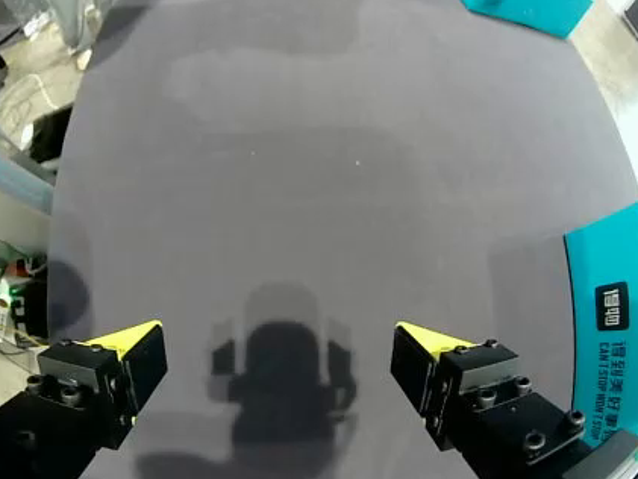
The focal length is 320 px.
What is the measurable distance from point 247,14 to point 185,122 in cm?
20.3

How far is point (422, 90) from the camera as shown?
0.361 m

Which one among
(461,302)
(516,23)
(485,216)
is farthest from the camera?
(516,23)

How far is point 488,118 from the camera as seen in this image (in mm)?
363

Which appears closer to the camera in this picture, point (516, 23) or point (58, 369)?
point (58, 369)

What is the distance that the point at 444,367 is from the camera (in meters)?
0.081

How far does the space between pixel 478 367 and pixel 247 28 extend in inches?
17.87

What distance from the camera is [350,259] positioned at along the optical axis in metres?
0.307

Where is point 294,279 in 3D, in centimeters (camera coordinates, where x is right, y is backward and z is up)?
(-2.2, -29.9, -3.8)

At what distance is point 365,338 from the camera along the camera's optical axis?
29.3 cm

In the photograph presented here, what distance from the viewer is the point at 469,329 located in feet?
0.997

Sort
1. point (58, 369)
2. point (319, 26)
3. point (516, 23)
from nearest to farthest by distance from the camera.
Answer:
1. point (58, 369)
2. point (319, 26)
3. point (516, 23)

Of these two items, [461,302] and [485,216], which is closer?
[461,302]

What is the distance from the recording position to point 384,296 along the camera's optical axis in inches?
11.93

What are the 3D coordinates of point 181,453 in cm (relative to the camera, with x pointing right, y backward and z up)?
(-13.0, -24.9, -22.4)

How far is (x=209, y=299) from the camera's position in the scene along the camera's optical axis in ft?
0.940

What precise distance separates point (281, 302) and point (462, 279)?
19.0 cm

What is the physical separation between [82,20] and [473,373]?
183.8 centimetres

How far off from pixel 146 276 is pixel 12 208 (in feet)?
1.623

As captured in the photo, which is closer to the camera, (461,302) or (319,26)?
(461,302)

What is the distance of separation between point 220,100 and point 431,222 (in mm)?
272

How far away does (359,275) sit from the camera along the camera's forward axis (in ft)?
1.001

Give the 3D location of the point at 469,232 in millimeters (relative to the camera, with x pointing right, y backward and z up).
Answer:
(166, -326, 5)
